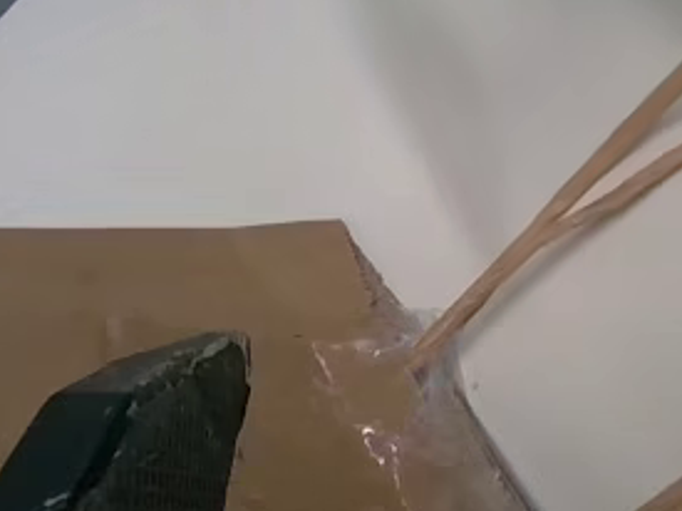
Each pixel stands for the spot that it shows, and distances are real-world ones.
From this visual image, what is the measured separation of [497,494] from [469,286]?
5.9 cm

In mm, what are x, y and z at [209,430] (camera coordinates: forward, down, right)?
(95, 16, -12)

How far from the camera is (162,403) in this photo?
3.36 inches

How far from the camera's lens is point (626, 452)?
15.1 cm

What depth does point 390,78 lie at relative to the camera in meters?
0.266

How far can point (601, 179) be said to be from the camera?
0.188m

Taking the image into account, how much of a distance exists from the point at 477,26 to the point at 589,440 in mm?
128

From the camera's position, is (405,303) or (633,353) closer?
(633,353)

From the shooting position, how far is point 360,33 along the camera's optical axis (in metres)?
0.288

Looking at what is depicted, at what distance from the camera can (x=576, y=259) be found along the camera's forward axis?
0.182 meters

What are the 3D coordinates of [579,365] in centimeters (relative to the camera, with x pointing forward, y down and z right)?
(16.9, 2.0, 4.2)

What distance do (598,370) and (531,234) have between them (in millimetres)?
38

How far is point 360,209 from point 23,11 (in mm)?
384

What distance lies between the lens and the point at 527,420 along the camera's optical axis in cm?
17.1

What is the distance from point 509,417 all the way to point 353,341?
34 mm

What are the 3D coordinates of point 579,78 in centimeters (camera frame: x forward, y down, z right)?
(20.9, -3.9, 5.2)

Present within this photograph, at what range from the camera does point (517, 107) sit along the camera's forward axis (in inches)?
8.67

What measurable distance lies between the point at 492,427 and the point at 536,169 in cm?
5.9

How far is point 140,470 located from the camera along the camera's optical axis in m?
0.078
